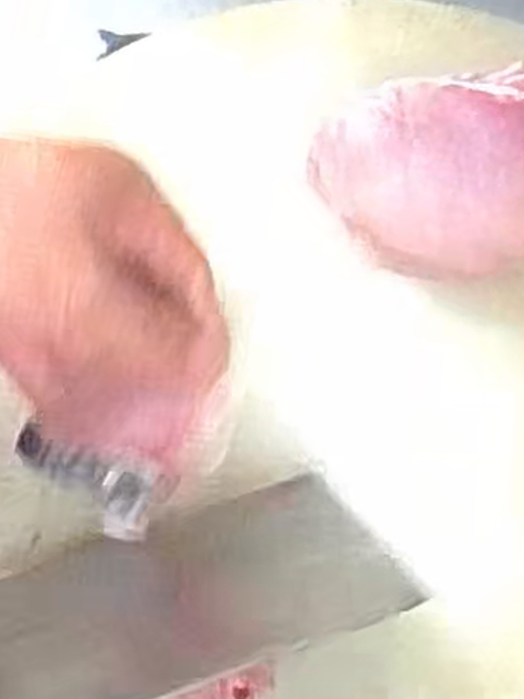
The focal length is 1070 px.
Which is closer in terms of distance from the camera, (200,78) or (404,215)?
(404,215)

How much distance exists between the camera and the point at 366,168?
0.40 m

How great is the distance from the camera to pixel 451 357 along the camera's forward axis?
0.44 m

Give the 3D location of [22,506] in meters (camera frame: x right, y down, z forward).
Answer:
(-0.094, 0.061, 0.419)

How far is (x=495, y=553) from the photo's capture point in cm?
42.6

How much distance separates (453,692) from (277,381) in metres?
0.14

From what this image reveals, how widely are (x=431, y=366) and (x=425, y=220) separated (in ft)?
0.22

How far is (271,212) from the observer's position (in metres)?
0.46

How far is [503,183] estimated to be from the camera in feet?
1.29

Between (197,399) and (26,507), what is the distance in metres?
0.10

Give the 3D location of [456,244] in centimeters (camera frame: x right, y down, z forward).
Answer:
(7.3, -4.0, 40.8)

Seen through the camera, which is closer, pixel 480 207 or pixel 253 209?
pixel 480 207

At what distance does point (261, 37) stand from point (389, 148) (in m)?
0.10

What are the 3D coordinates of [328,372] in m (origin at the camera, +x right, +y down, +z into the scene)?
(0.027, 0.009, 0.441)

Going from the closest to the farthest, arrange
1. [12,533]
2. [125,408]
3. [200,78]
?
[125,408] < [12,533] < [200,78]

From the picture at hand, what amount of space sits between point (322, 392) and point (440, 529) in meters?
0.07

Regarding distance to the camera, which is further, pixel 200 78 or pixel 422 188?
pixel 200 78

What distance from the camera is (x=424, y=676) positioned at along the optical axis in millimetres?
419

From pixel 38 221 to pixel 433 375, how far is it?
19.0cm

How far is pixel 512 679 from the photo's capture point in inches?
16.56

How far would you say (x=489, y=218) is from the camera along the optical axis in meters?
0.40

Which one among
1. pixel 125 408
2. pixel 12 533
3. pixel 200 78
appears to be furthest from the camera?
pixel 200 78

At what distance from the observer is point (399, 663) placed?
1.375ft
